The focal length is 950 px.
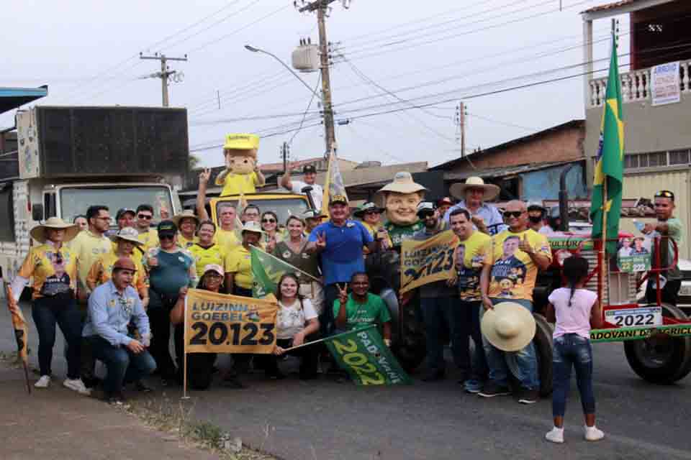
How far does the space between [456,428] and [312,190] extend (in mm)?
7187

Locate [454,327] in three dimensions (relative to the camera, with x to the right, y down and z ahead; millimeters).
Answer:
(1058, 946, 9188)

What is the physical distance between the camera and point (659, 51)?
25516 millimetres

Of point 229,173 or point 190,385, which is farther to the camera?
point 229,173

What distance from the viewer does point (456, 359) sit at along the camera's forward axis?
30.6 feet

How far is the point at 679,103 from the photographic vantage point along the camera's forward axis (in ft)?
74.2

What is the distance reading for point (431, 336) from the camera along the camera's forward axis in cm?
952

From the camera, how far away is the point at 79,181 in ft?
53.7

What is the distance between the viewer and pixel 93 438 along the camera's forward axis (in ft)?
22.9

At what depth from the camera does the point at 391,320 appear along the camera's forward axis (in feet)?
31.9

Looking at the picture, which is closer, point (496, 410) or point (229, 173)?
point (496, 410)

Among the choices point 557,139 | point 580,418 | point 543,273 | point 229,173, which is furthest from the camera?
point 557,139

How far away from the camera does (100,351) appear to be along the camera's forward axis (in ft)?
28.8

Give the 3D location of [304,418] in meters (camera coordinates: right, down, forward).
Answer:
(-0.35, 1.58, 7.94)

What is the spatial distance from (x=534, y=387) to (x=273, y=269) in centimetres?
298

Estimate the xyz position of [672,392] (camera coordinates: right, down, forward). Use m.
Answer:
(3.00, 1.49, 8.70)

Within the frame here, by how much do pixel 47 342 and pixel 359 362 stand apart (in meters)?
3.04

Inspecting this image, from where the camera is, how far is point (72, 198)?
15648 mm

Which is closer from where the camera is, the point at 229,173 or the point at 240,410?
the point at 240,410

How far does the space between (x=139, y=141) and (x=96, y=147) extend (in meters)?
0.72

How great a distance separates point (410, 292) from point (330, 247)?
950 mm

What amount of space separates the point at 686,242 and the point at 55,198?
1367cm

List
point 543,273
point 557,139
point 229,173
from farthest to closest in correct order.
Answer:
1. point 557,139
2. point 229,173
3. point 543,273
